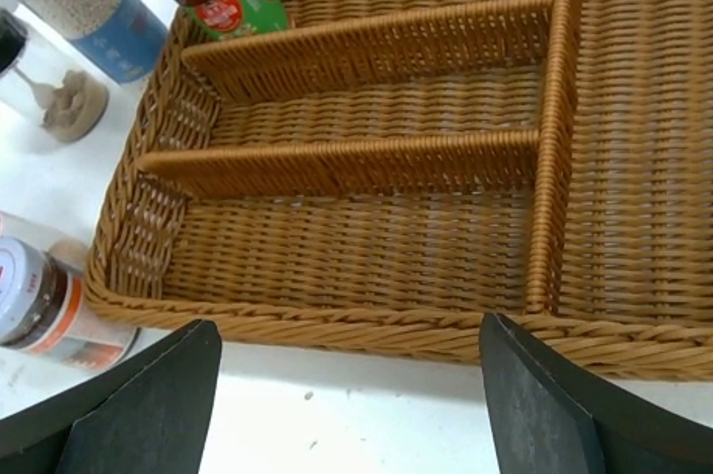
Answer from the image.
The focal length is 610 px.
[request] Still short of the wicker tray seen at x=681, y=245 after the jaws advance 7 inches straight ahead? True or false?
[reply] False.
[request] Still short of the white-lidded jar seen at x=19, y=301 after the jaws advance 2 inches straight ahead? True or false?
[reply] True.
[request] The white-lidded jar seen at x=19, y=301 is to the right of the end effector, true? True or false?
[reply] False.
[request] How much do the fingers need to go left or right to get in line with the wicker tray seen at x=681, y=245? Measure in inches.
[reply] 6.0 inches right.
